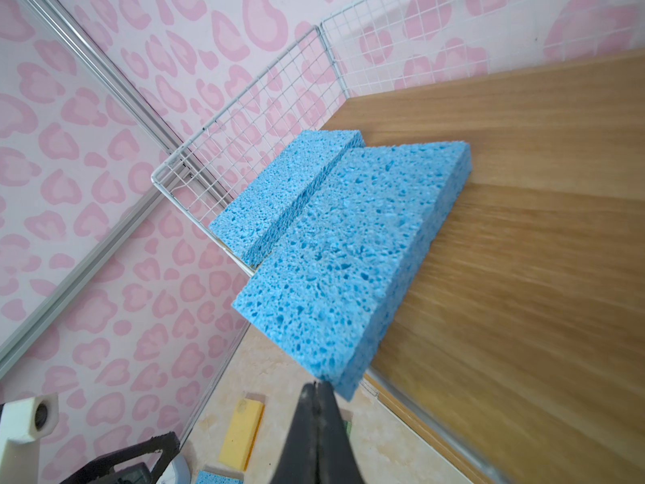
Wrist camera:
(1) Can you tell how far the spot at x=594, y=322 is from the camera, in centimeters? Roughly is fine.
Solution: 8 cm
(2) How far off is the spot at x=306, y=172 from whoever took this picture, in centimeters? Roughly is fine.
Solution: 20 cm
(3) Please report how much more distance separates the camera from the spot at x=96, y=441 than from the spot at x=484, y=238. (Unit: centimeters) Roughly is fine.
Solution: 47 cm
